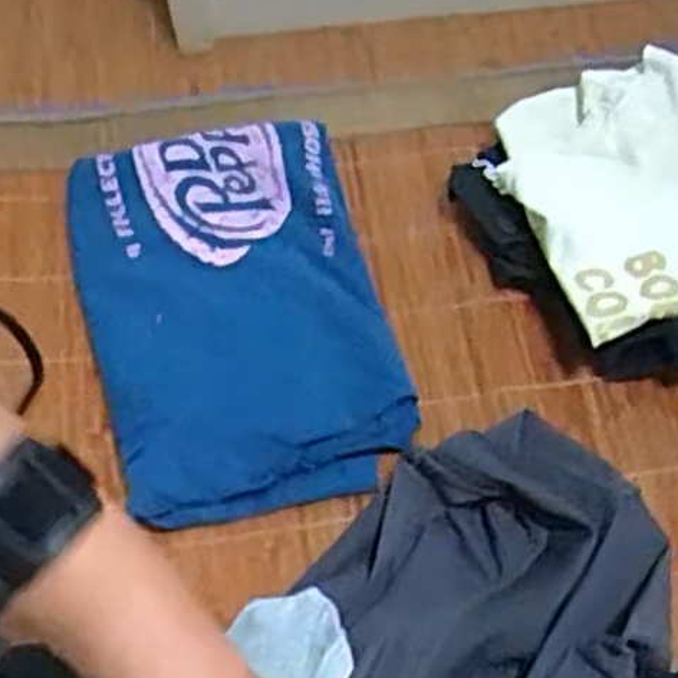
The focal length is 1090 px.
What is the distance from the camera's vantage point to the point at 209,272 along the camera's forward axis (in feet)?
2.449

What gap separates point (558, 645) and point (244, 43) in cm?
114.1

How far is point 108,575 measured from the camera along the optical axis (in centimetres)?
35.0

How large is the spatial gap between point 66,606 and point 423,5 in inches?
60.89

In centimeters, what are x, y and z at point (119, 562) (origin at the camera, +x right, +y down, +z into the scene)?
(-7.0, 7.2, 35.2)

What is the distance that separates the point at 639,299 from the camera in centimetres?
67.7

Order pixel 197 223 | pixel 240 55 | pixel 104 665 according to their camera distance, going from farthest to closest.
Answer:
pixel 240 55, pixel 197 223, pixel 104 665

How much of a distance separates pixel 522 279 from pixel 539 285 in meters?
0.014

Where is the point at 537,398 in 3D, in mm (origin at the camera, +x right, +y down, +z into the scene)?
(130, 39, 703)

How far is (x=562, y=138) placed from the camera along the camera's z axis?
748mm

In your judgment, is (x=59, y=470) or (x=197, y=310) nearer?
(x=59, y=470)

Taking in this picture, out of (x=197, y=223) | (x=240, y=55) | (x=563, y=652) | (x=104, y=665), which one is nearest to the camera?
(x=104, y=665)

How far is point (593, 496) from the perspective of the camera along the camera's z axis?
63.5cm

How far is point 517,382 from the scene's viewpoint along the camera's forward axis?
27.84 inches

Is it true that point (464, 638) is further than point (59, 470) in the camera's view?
Yes

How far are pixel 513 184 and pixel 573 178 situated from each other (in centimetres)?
4.1

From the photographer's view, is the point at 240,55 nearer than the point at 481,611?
No

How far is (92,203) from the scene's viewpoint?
766 mm

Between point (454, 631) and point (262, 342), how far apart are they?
0.227 metres

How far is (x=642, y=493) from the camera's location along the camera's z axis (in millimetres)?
663

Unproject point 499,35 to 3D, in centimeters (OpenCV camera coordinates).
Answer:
(23.3, -43.7, 159.6)

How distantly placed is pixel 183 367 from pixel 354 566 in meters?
0.172

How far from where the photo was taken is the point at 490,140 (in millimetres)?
797
